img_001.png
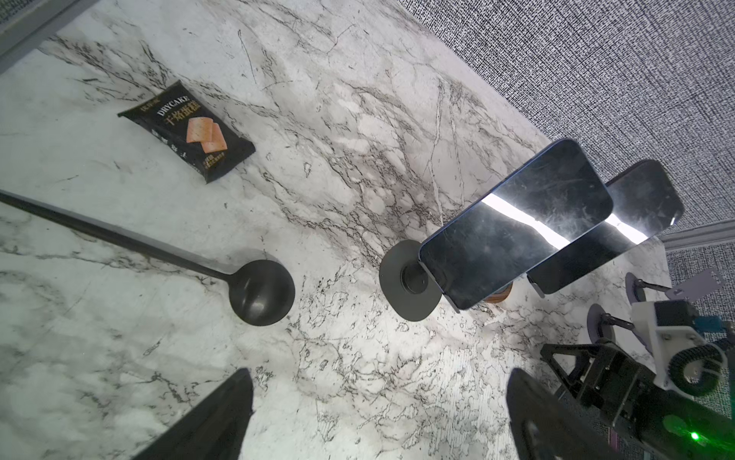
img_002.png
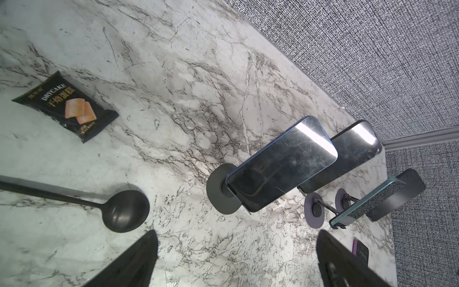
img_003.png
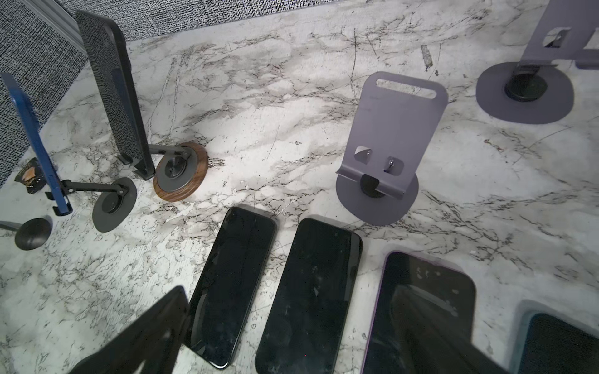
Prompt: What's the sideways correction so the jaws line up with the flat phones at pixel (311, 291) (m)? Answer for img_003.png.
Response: Right 0.018 m.

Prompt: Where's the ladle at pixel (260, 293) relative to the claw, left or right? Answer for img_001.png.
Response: Left.

